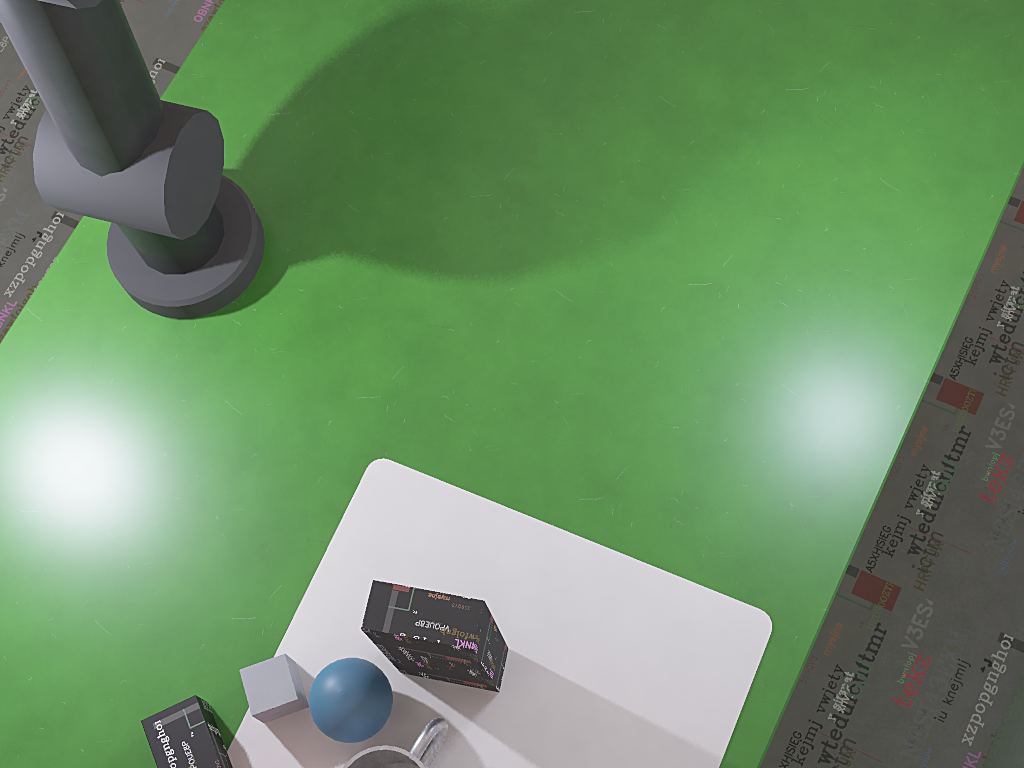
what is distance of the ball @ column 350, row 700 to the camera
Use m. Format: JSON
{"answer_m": 1.16}
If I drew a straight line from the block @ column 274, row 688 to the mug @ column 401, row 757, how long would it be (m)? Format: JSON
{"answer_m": 0.12}
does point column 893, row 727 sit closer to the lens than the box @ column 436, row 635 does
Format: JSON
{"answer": false}
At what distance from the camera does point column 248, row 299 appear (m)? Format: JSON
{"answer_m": 1.37}
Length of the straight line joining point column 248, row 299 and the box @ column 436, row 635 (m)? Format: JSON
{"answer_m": 0.44}
